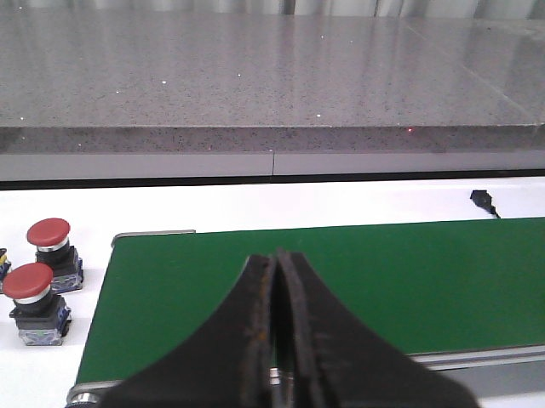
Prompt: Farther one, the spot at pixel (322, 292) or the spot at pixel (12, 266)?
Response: The spot at pixel (12, 266).

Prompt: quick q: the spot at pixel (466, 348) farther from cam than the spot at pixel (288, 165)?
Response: No.

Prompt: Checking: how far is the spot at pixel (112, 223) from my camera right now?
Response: Approx. 532 mm.

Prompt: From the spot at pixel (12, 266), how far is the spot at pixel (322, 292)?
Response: Approx. 483 mm.

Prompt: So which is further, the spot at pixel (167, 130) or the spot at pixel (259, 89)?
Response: The spot at pixel (259, 89).

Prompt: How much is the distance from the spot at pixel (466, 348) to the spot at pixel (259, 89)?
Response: Approx. 470 mm.

